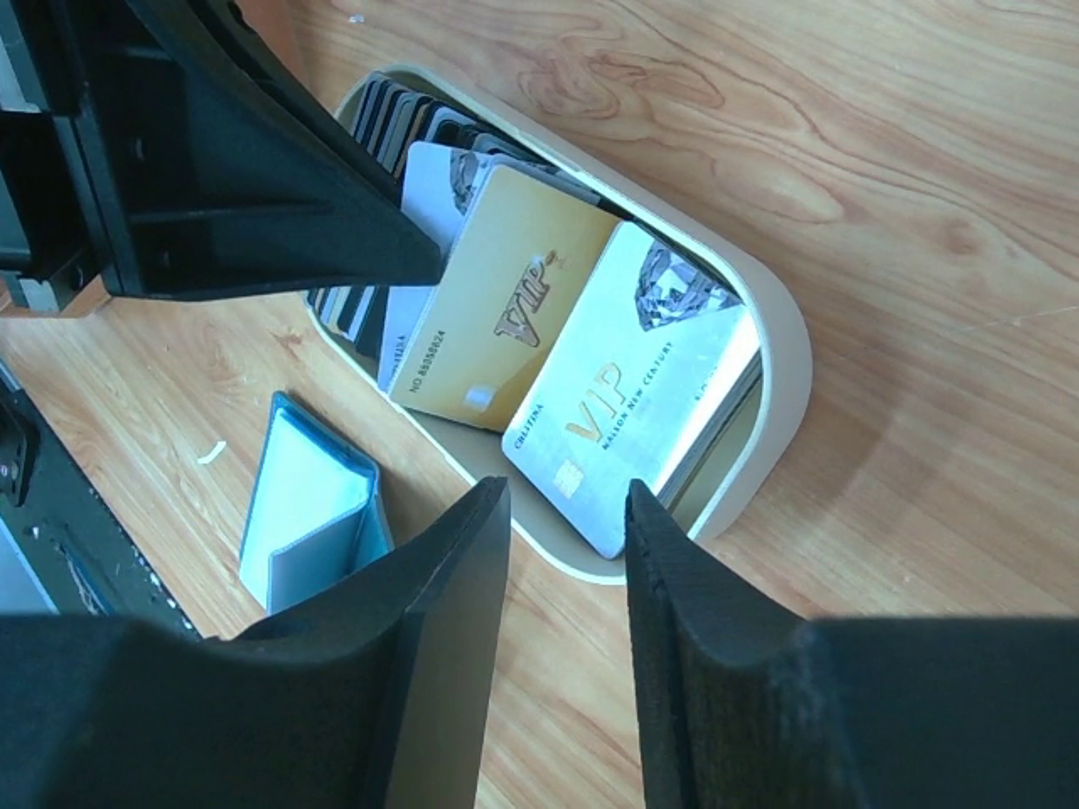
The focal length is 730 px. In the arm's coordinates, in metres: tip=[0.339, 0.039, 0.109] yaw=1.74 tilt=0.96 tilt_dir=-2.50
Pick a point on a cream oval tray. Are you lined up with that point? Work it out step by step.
Cream oval tray: at (757, 437)
Where the gripper would land if lowered vertically: (687, 462)
Error right in the picture ≈ 0.025 m
Error up in the picture ≈ 0.010 m
Picture right, in the arm's axes = (cos(yaw), sin(yaw)) = (cos(1.74), sin(1.74)) = (-0.168, 0.986)
Picture up, in the arm's axes = (-sin(yaw), cos(yaw)) = (-0.986, -0.168)
Move = error right · picture right + error up · picture up = 0.025 · (-0.168, 0.986) + 0.010 · (-0.986, -0.168) = (-0.014, 0.023) m
New position = tip + move = (0.339, 0.039) + (-0.014, 0.023) = (0.325, 0.062) m
Length of the move = √((-0.014)² + 0.023²) = 0.027 m
Lined up (within 0.02 m)? 0.027 ≥ 0.02, so no
